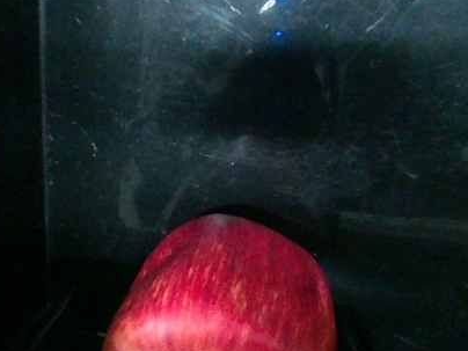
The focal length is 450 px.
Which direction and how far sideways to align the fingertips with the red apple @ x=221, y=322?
0.8 centimetres right, approximately.

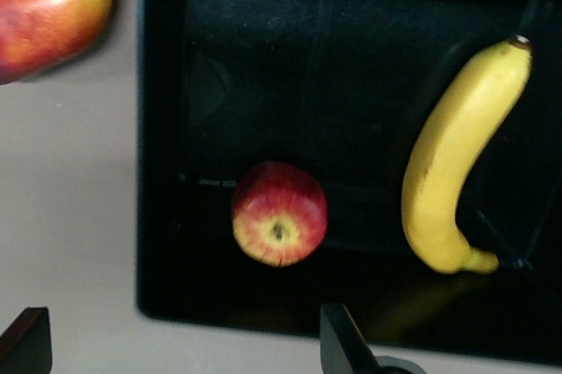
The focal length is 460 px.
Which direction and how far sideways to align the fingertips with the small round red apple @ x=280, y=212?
5.3 centimetres right, approximately.

